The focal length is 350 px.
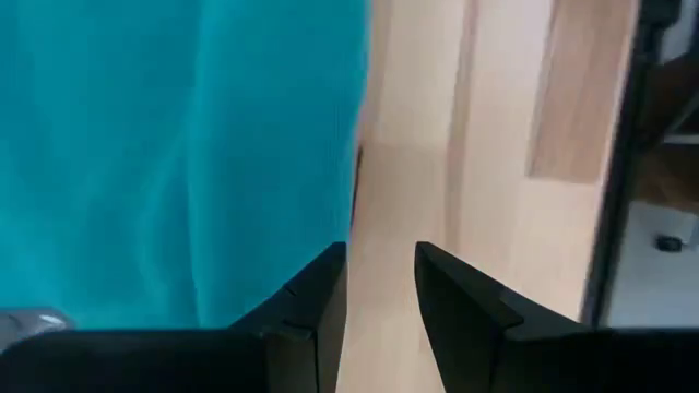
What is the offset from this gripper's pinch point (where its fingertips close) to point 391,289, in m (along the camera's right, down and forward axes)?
(0.010, 0.026, 0.069)

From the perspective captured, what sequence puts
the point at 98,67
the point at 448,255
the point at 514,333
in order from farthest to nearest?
the point at 98,67 → the point at 448,255 → the point at 514,333

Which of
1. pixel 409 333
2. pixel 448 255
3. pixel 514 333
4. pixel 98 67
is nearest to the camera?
pixel 514 333

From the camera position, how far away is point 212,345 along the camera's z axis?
0.04 meters

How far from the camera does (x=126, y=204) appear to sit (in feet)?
0.46

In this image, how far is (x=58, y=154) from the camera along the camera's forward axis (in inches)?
5.21

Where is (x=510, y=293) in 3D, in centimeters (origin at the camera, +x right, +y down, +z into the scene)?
(3.3, 1.9, 7.3)

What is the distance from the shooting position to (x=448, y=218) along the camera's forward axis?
0.18 metres

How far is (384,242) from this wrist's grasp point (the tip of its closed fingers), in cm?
6.4

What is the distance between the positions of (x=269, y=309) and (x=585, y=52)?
206mm

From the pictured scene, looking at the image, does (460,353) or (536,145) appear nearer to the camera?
(460,353)

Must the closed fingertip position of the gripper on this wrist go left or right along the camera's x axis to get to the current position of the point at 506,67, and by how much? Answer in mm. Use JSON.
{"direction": "right", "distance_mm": 68}

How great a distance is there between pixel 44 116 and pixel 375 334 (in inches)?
6.61

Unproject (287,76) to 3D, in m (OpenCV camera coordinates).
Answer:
(-0.025, -0.048, 0.136)

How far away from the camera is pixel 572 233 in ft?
0.65

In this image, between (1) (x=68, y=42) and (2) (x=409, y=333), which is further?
(2) (x=409, y=333)

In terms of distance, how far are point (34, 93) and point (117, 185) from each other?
0.04m

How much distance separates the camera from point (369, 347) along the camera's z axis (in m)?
0.18

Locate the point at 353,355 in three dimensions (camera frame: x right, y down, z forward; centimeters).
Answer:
(0.0, 7.9, 17.8)

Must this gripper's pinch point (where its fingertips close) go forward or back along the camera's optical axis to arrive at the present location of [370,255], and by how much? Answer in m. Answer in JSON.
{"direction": "forward", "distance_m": 0.062}

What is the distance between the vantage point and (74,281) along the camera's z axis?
14.0 centimetres

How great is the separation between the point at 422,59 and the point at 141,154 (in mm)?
129

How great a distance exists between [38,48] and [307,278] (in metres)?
0.13

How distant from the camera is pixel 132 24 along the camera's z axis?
129mm

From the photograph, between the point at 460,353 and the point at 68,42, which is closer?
the point at 460,353

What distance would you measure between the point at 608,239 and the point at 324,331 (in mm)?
202

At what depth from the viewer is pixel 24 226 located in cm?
13.4
